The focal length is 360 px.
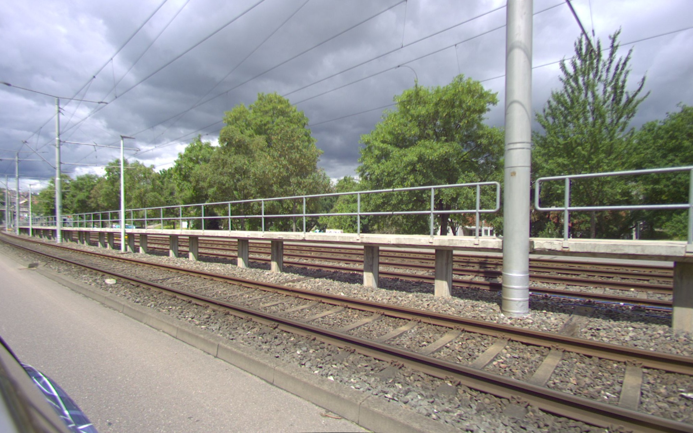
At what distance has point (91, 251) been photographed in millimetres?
19010

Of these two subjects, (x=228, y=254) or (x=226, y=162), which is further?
(x=226, y=162)

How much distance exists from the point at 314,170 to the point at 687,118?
38.2 metres

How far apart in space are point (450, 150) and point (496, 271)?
56.7 ft

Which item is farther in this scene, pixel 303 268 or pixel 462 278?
pixel 303 268

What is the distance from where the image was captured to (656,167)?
431 centimetres

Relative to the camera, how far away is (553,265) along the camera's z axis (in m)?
10.5

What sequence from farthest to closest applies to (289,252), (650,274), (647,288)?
(289,252)
(650,274)
(647,288)

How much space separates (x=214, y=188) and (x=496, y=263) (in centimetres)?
2991

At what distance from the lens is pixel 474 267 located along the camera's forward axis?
33.9 feet

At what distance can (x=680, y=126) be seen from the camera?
111 ft

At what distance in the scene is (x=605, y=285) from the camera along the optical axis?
7.11 m

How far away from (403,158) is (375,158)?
10.7 ft

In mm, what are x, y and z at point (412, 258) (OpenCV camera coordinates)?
(2370, 1412, 11988)

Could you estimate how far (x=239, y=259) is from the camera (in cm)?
1320

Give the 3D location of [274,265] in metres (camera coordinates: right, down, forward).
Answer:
(-2.13, 1.57, 11.58)

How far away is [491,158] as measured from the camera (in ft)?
98.4

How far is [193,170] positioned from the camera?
34484 millimetres

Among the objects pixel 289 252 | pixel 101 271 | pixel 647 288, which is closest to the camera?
pixel 647 288

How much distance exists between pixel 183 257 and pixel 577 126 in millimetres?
19328

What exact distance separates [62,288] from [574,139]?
72.7ft

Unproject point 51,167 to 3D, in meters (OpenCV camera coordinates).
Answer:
(-21.39, -3.39, 26.62)

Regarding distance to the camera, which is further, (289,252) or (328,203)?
(328,203)
